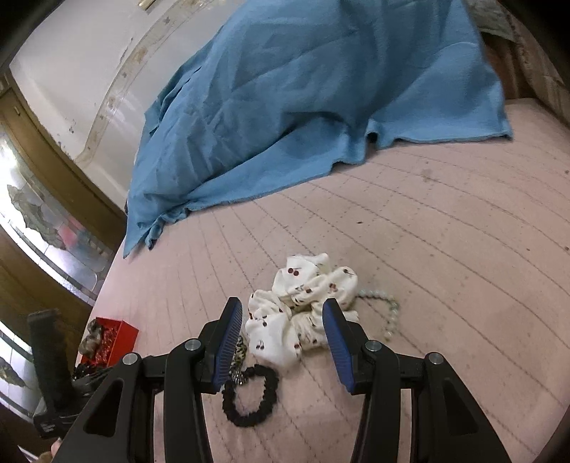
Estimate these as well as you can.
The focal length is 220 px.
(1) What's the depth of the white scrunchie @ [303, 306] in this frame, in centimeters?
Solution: around 14.4 centimeters
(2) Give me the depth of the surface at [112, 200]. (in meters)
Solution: around 0.981 meters
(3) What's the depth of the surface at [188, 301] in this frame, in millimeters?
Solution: around 268 millimeters
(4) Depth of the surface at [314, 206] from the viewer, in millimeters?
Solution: around 245 millimeters
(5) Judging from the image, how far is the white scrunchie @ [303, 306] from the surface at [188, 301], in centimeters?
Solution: around 18.8 centimeters
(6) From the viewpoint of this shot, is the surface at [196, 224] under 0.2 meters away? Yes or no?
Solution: no
